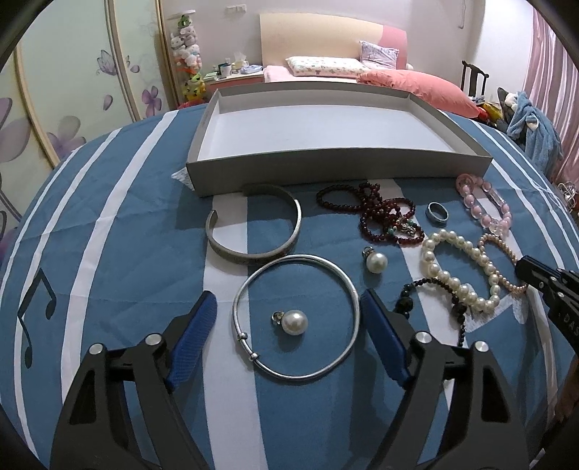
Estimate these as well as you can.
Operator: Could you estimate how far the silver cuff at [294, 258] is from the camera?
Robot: 0.134 meters
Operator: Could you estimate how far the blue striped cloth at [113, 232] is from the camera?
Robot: 0.149 meters
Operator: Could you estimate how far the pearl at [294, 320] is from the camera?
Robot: 0.104 meters
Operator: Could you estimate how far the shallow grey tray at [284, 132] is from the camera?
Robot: 0.230 meters
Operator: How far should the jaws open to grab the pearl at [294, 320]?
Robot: 0.013 meters
